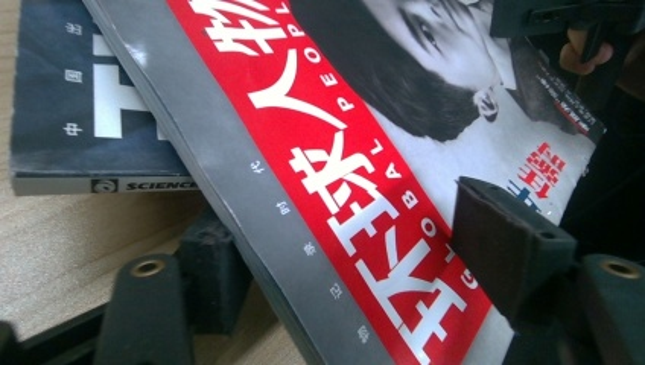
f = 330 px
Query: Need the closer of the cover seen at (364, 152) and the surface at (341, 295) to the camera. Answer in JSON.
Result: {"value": "surface at (341, 295)"}
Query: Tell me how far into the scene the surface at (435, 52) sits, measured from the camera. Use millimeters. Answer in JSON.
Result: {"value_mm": 160}
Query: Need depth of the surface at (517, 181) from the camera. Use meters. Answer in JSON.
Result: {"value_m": 0.15}
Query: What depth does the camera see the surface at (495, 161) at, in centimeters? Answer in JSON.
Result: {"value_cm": 15}
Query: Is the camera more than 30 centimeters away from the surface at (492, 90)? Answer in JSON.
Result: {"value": false}
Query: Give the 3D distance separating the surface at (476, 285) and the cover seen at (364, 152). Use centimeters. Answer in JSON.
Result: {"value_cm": 5}
